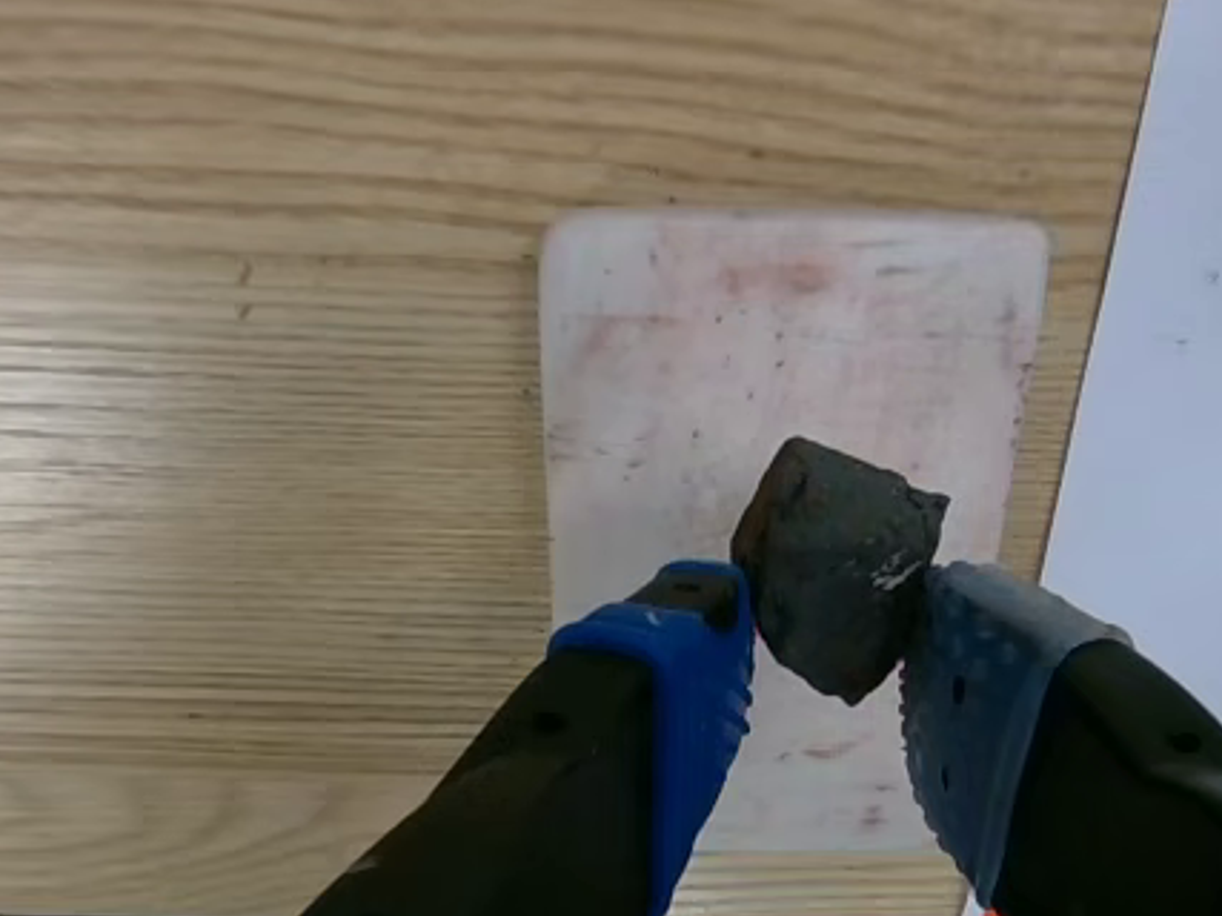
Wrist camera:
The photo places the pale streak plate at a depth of fourteen centimetres.
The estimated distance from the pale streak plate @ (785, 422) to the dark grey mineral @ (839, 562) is two centimetres.
